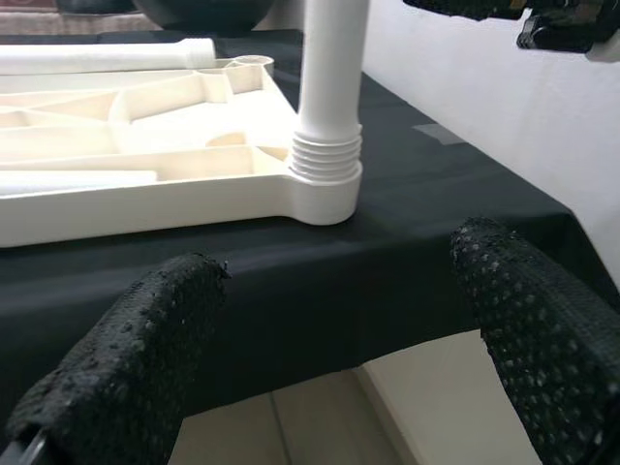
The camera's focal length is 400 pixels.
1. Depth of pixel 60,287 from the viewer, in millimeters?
~216mm.
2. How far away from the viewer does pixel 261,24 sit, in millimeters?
~995mm.
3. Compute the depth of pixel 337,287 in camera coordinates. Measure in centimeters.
~24.6cm.
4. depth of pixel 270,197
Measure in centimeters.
~26.5cm.
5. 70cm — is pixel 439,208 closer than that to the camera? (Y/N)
Y.
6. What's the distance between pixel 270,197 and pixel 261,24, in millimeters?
~894mm.
